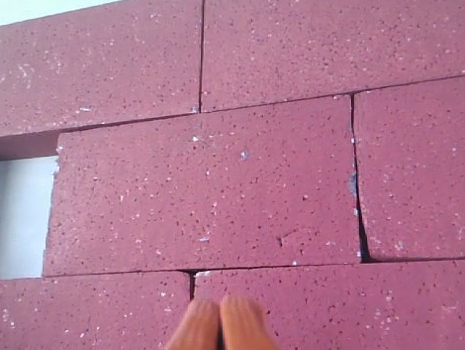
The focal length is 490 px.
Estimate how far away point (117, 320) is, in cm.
34.7
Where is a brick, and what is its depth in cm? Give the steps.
Pixel: (450, 148)
Endpoints: (448, 80), (453, 256)
Apparent span = sqrt((453 - 448)^2 + (256 - 80)^2) = 176 px
True span: about 11.5 cm
Depth = focal length * true span / apparent span = 490 * 11.5 / 176 = 32.0 cm
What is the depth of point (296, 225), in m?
0.325
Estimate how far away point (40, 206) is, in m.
0.450
